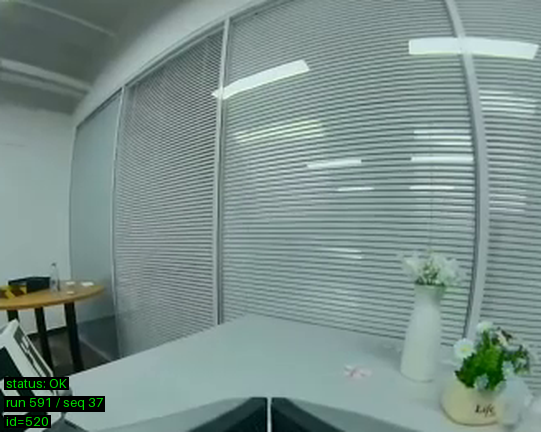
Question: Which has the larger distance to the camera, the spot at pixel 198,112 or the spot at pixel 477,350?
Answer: The spot at pixel 198,112, it's more distant.

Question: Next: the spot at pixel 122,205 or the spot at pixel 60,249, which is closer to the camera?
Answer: Closer: the spot at pixel 122,205

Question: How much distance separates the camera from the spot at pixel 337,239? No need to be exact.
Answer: About 0.9 meters.

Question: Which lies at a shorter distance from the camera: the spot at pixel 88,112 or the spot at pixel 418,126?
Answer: The spot at pixel 418,126, by the look of it.

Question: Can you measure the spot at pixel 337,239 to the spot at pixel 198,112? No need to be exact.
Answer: Approximately 1.1 meters.

